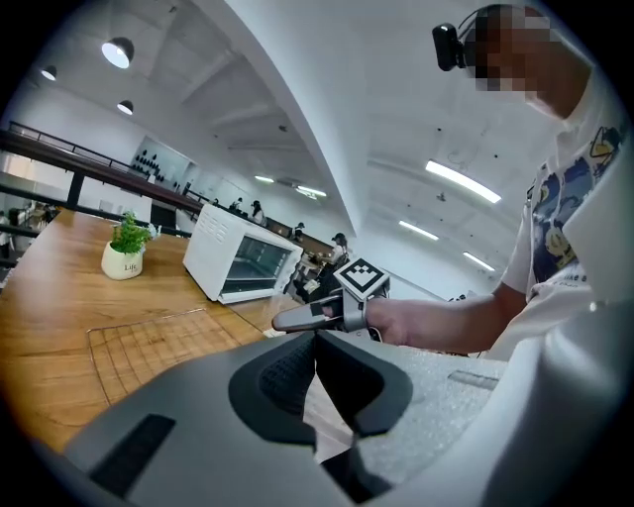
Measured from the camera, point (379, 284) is 8.2 in away.
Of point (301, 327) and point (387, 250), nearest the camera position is point (301, 327).
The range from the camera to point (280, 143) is 135.7 in.
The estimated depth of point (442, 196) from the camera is 84.4 in.
